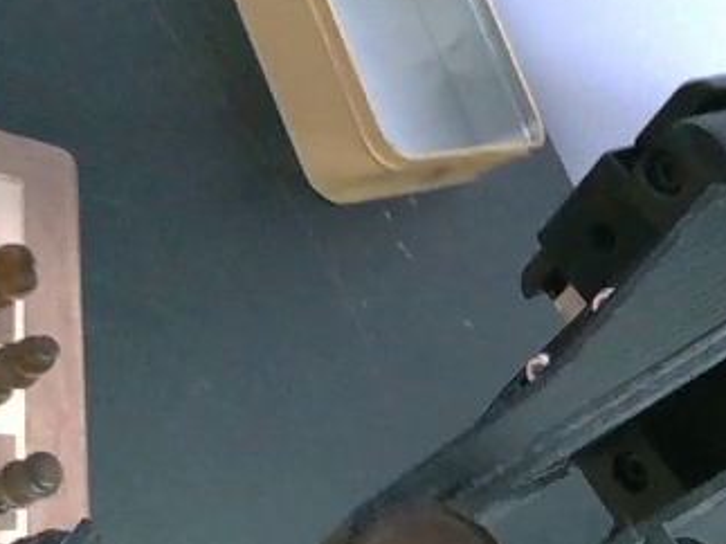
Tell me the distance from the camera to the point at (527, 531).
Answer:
Maybe 510 mm.
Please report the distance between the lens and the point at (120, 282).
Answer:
That's 368 mm.
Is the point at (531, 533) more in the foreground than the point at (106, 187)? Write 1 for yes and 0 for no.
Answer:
0
